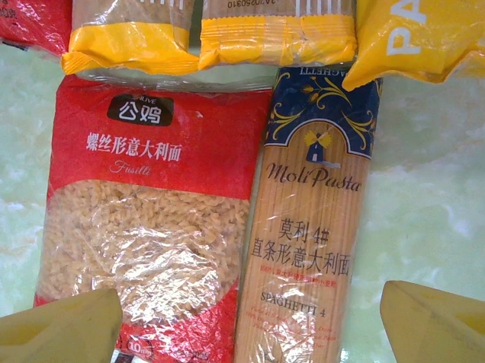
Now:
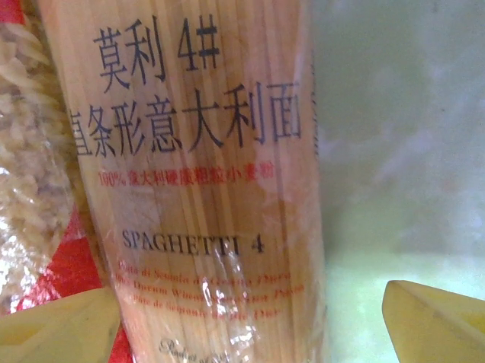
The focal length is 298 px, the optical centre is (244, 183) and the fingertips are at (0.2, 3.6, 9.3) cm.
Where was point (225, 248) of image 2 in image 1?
[309, 310]
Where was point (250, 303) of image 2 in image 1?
[313, 338]
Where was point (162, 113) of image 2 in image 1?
[300, 253]
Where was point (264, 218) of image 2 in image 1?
[327, 303]
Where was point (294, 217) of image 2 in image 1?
[338, 306]
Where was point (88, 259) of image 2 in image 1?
[235, 300]
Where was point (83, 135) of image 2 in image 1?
[260, 248]
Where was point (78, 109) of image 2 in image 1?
[263, 239]
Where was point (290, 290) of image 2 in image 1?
[330, 338]
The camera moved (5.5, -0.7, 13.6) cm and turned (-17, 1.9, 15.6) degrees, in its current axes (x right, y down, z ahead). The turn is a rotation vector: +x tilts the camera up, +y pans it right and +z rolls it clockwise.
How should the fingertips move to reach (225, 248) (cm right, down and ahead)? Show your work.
In image 1: (309, 310)
Lens distortion: small
Corrected for the turn = (309, 310) rotated by (17, -1.9, -15.6) degrees = (313, 197)
Shift in x = 313 − 225 = 88 px
Pixels from centre = 313 − 244 = 69 px
Depth = (focal length × move right − pixels from centre × move ahead) ÷ shift = (298 × 5.5 − 69 × 13.6) ÷ 88 = (1639 − 938.4) ÷ 88 = 700.6 ÷ 88 = 8.0 cm
Right of the camera = (x − centre x) × depth ÷ focal length = (225 − 244) × 8.0 ÷ 298 = -0.5 cm
Down from the camera = (y − centre y) × depth ÷ focal length = (248 − 183) × 8.0 ÷ 298 = 1.7 cm
Offset = (right, down, depth) − fingertips = (-0.5, 1.7, 8.0) − (0.2, 3.6, 9.3) = (-0.7, -1.9, -1.3) cm
Would the fingertips close on that exact spot? no
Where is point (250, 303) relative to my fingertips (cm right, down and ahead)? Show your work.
In image 1: (313, 338)
Lens distortion: small
Corrected for the turn = (313, 338) rotated by (17, -1.9, -15.6) degrees = (321, 218)
Shift in y = 218 − 303 = -85 px
Pixels from centre = 218 − 183 = 35 px
Depth = (focal length × move down − pixels from centre × move ahead) ÷ shift = (298 × (-0.7) − 35 × 13.6) ÷ (-85) = (-208.6 − 476) ÷ (-85) = -684.6 ÷ (-85) = 8.1 cm
Right of the camera = (x − centre x) × depth ÷ focal length = (250 − 244) × 8.1 ÷ 298 = 0.2 cm
Down from the camera = (y − centre y) × depth ÷ focal length = (303 − 183) × 8.1 ÷ 298 = 3.3 cm
Offset = (right, down, depth) − fingertips = (0.2, 3.3, 8.1) − (0.2, 3.6, 9.3) = (0.0, -0.3, -1.2) cm
Would the fingertips close on that exact spot? yes
